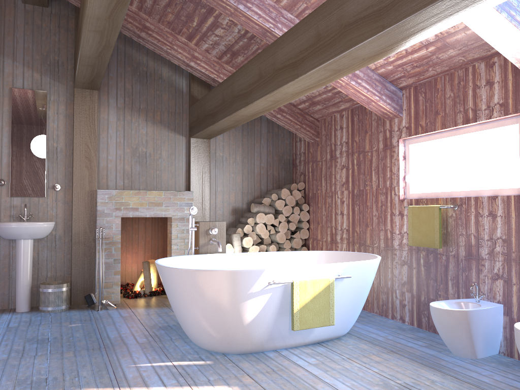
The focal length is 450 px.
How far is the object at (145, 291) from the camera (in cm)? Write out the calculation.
Edges: (138, 292), (153, 292)
Actual span ≈ 18.4 cm
Span in pixels = 153 - 138 = 15 px
Distance = focal length * actual span / span in pixels = 450 * 18.4 / 15 = 552.0 cm
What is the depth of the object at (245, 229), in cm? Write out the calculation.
Edges: (238, 223), (251, 232)
Actual span ≈ 19.5 cm
Span in pixels = sqrt((251 - 238)^2 + (232 - 223)^2) = 16 px
Distance = focal length * actual span / span in pixels = 450 * 19.5 / 16 = 548.4 cm
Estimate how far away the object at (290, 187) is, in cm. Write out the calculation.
Edges: (282, 188), (297, 185)
Actual span ≈ 20.3 cm
Span in pixels = sqrt((297 - 282)^2 + (188 - 185)^2) = 15 px
Distance = focal length * actual span / span in pixels = 450 * 20.3 / 15 = 609.0 cm
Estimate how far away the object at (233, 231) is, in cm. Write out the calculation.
Edges: (226, 230), (243, 233)
Actual span ≈ 21.9 cm
Span in pixels = sqrt((243 - 226)^2 + (233 - 230)^2) = 17 px
Distance = focal length * actual span / span in pixels = 450 * 21.9 / 17 = 579.7 cm
